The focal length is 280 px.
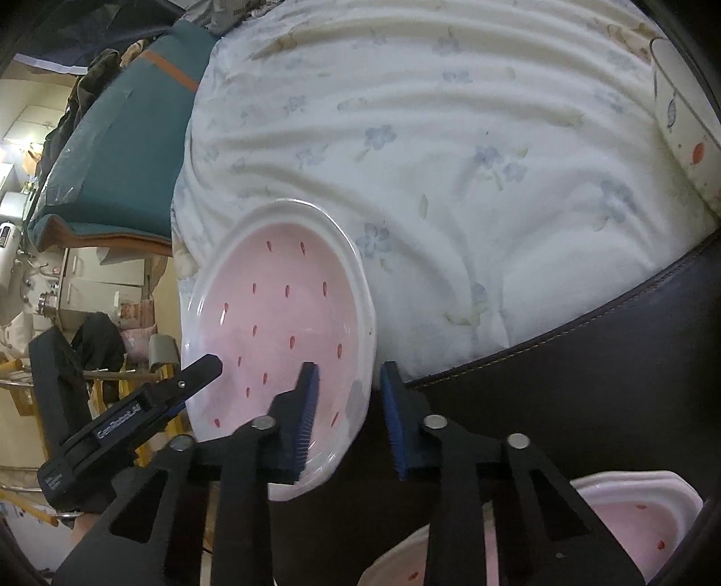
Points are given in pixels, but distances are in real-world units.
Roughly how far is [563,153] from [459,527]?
0.160m

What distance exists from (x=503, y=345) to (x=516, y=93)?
0.479ft

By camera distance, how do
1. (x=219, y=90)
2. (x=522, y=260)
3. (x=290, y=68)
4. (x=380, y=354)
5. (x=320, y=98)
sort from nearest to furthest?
(x=522, y=260), (x=380, y=354), (x=320, y=98), (x=290, y=68), (x=219, y=90)

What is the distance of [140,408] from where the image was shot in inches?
4.47

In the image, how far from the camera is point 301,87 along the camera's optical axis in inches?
7.99

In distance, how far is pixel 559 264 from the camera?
0.324 feet

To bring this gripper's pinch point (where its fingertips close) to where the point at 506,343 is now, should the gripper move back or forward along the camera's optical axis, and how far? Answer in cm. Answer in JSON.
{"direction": "back", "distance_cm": 1.8}

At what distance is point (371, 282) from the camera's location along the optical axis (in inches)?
6.02

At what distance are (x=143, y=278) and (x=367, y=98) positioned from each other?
247.9cm

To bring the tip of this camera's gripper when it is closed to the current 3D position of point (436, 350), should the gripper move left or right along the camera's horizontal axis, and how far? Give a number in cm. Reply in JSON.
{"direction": "right", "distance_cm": 4.1}

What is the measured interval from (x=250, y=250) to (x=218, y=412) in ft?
0.445

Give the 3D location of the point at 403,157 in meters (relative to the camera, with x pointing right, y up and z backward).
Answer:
(0.032, 0.085, -0.147)

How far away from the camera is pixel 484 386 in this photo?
0.371 ft

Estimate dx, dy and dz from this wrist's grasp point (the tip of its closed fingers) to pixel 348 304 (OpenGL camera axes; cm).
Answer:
(-0.2, 3.5, -1.7)

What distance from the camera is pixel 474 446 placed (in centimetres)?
6.8

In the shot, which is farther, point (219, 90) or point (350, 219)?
point (219, 90)

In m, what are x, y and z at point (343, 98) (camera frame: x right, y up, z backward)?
(-0.005, 0.159, -0.177)

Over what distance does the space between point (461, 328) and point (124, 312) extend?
2.261 meters

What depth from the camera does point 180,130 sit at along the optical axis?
356 mm

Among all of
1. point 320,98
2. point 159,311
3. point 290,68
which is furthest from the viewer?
point 159,311

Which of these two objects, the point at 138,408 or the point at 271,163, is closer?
the point at 138,408

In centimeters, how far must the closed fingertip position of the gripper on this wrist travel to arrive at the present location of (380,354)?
2.4

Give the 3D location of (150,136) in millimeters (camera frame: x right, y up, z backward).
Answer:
(-312, 257, -293)

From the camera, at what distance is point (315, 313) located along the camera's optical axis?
0.561 feet

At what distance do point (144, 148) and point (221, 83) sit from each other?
177 millimetres

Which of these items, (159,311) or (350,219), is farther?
(159,311)

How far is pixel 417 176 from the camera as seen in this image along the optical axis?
5.59 inches
